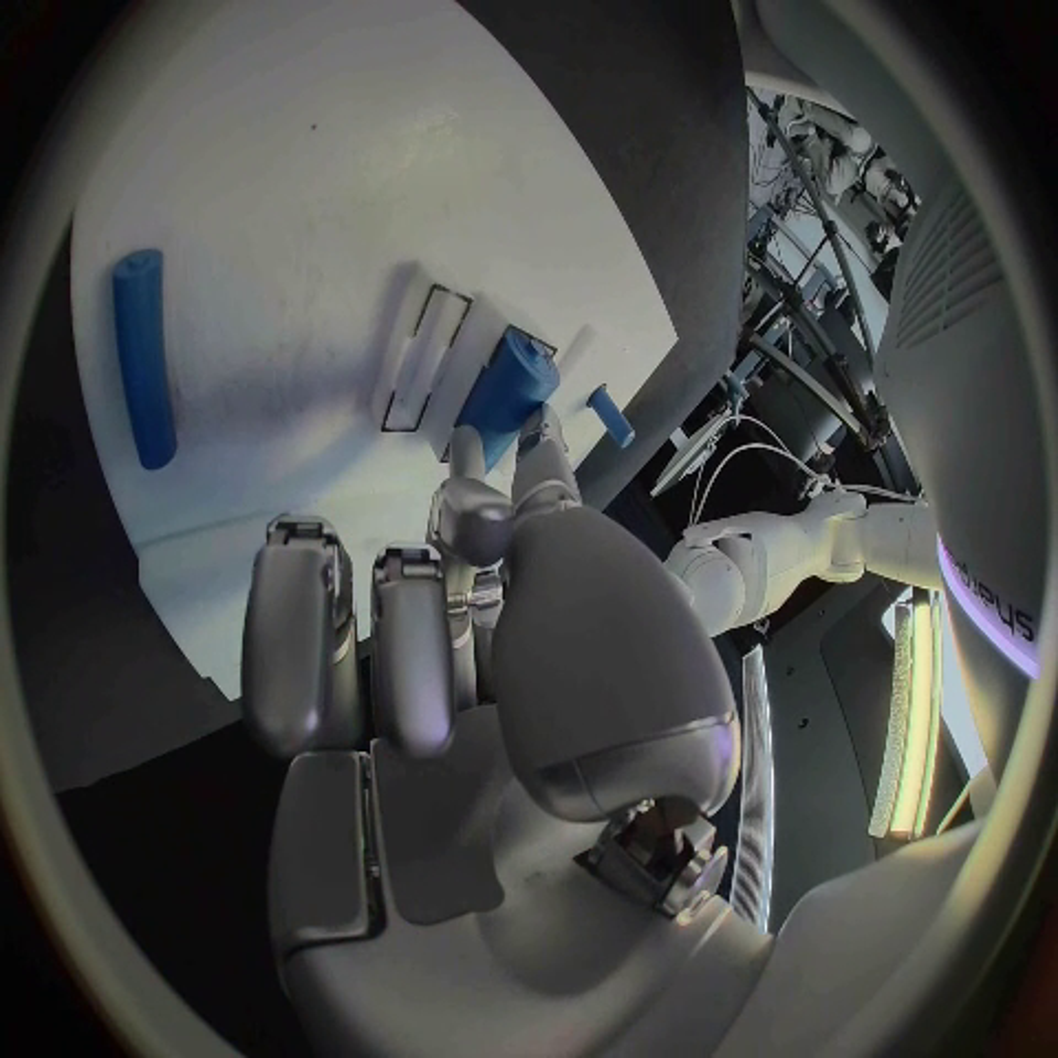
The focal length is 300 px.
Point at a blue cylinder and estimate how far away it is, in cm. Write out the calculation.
Location: (519, 375)
Endpoints: (478, 377), (528, 418)
Span in the image = √((528 - 478)² + (418 - 377)²) = 65 px
Physical span ≈ 2.6 cm
Depth = focal length × physical span / span in the image = 300 × 2.6 / 65 = 12.0 cm
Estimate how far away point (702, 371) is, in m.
0.417
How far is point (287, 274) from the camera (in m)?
0.058
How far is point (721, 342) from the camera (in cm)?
37.8
